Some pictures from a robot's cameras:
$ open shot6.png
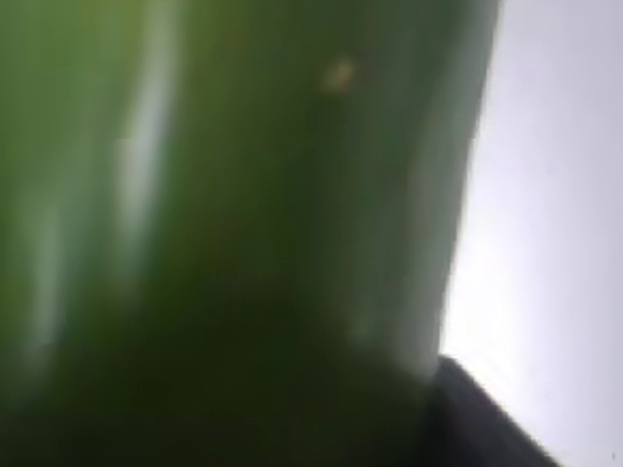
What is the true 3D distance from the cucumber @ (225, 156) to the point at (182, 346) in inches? 0.6 in.
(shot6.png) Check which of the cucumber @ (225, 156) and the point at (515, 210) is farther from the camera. The point at (515, 210).
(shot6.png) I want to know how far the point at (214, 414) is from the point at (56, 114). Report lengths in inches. 1.0 in.
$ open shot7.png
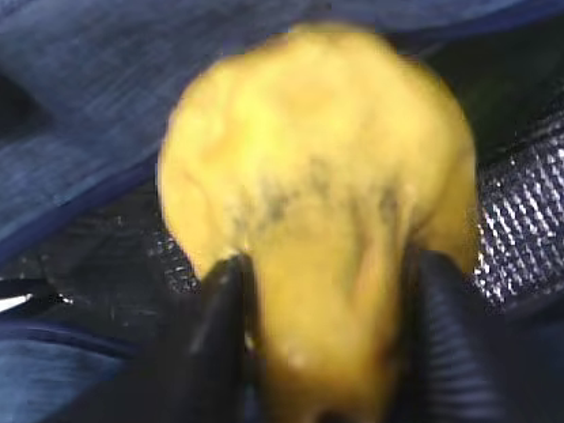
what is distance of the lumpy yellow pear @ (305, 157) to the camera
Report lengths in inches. 4.1 in.
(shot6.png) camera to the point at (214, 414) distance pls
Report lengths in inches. 3.2 in.
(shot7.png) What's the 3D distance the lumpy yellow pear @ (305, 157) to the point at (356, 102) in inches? 0.5 in.
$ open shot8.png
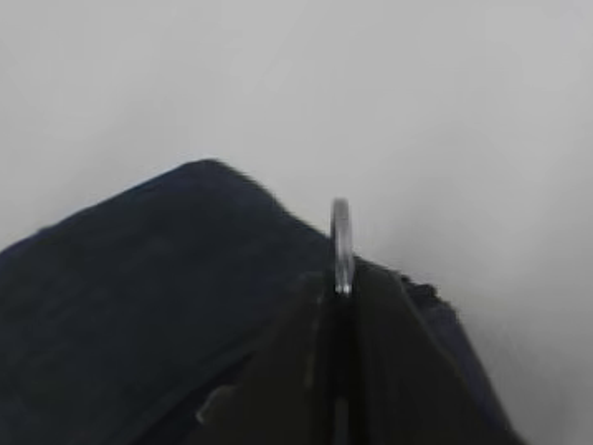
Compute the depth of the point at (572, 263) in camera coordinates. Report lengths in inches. 13.0 in.
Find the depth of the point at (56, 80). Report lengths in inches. 19.4 in.
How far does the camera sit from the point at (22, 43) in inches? 20.6 in.
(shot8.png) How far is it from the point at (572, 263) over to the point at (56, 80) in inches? 12.6 in.
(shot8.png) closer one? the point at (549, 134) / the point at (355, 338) The point at (355, 338).
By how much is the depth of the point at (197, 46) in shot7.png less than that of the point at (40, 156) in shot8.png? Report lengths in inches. 12.9 in.
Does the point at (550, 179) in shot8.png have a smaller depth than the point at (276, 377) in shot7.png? No.
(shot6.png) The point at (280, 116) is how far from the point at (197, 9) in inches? 0.4 in.
